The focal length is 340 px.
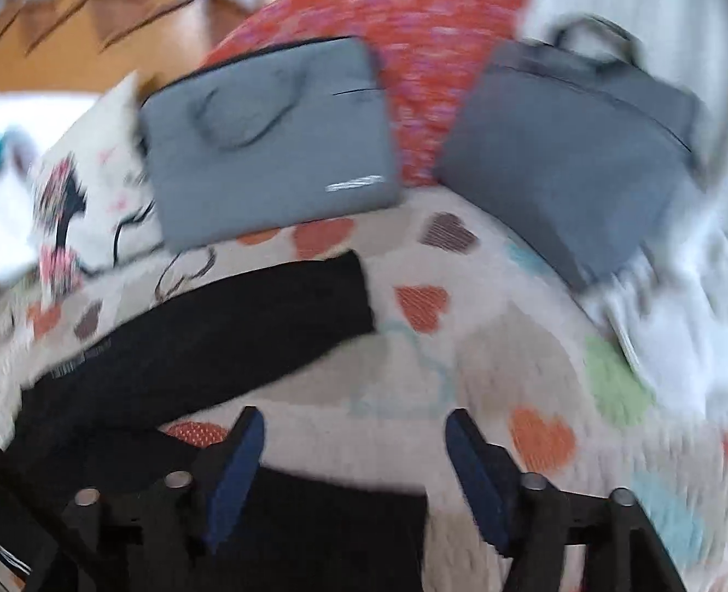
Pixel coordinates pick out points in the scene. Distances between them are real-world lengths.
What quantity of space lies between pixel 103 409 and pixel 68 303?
383 millimetres

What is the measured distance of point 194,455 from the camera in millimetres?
224

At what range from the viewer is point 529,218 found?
1.101 feet

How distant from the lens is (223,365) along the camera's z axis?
286mm

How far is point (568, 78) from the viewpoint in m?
0.277

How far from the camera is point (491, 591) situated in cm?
13.5

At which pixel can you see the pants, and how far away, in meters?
(206, 341), 0.308 meters

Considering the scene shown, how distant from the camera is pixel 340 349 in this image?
0.305 metres

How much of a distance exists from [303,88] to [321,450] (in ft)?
1.518

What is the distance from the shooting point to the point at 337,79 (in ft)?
1.373

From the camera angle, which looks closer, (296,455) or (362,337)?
(296,455)

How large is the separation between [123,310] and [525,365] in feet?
1.735

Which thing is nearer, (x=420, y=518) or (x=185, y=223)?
(x=420, y=518)

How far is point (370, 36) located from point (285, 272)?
1.266 ft

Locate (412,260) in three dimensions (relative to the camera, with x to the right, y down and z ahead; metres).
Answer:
(0.055, -0.041, 0.381)

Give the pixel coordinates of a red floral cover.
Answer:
(413, 34)

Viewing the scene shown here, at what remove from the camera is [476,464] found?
0.080 metres

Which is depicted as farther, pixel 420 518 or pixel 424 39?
pixel 424 39

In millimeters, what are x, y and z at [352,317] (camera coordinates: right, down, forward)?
(-11, 20, 312)
